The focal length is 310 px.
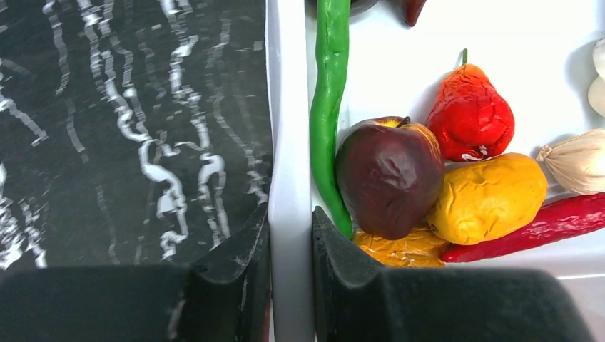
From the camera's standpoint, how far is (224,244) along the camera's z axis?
95 millimetres

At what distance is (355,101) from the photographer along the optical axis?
0.237 metres

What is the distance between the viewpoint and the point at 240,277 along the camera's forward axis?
66 millimetres

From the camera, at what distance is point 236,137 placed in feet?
0.847

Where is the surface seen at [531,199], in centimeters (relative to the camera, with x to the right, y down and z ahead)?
(13.2, 1.4, 17.2)

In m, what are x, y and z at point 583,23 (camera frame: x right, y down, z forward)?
(0.214, -0.112, 0.228)

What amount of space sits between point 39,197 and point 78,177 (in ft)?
0.117

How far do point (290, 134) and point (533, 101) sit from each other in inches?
8.39

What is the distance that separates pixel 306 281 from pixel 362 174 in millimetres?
71

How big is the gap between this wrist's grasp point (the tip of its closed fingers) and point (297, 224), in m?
0.031

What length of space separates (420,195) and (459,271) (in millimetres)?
136

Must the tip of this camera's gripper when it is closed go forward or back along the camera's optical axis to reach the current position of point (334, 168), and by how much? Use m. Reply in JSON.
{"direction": "forward", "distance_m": 0.041}

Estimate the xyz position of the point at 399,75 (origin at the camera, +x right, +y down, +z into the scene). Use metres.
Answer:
(0.078, -0.075, 0.234)

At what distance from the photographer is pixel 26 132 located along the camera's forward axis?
0.825ft

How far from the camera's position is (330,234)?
0.339 ft

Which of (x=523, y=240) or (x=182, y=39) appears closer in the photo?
(x=523, y=240)

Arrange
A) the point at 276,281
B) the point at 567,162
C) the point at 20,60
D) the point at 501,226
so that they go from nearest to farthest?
the point at 276,281 → the point at 501,226 → the point at 567,162 → the point at 20,60

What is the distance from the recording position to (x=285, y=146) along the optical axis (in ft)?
0.399

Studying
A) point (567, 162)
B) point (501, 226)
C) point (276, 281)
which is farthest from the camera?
point (567, 162)

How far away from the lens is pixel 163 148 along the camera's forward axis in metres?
0.256

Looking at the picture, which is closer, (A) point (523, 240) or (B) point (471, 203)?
(B) point (471, 203)

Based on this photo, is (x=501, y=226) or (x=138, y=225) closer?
(x=501, y=226)

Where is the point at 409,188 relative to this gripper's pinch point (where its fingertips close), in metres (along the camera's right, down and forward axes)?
(0.059, -0.011, 0.008)

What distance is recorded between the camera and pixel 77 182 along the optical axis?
0.253 m

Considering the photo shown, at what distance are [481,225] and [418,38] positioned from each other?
0.480 feet

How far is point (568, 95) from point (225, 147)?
0.269m

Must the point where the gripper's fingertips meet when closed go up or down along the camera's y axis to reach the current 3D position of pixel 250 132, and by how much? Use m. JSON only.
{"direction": "up", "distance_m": 0.053}
